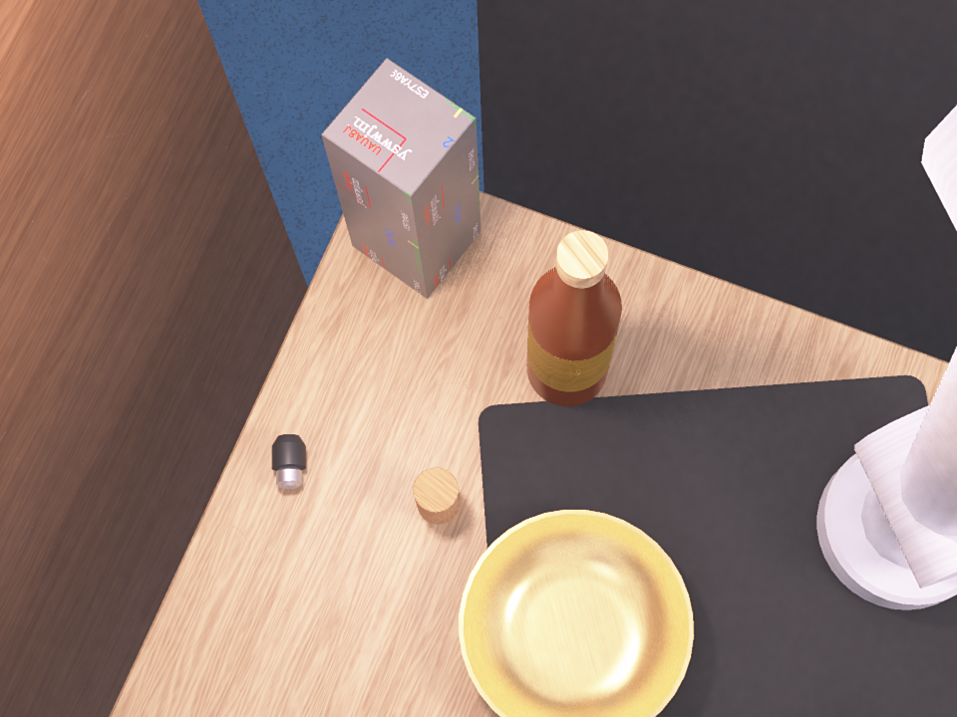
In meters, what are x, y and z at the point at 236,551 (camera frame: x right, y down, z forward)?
(-0.173, 0.138, 1.045)

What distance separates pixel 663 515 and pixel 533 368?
14.1cm

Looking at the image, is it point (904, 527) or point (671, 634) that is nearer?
point (904, 527)

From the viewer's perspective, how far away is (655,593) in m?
1.013

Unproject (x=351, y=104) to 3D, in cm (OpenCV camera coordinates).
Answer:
(-8.1, -16.2, 93.1)

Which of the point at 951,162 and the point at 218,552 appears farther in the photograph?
the point at 218,552

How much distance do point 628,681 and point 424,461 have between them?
21.3 centimetres

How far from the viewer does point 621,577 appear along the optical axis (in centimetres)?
102.5

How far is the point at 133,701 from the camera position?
39.99 inches

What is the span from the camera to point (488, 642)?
1.006 meters

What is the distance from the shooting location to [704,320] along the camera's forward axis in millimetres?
1089

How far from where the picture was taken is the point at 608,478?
1.054 meters

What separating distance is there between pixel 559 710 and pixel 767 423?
25.6cm

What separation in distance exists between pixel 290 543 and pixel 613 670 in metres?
0.245

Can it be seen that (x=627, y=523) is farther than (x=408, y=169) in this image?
Yes

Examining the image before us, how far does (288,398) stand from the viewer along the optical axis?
3.535 feet

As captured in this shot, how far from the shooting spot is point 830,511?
1.009 metres

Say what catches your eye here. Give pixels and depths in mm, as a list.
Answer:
- box [406, 176]: 916 mm
- bottle [573, 323]: 915 mm
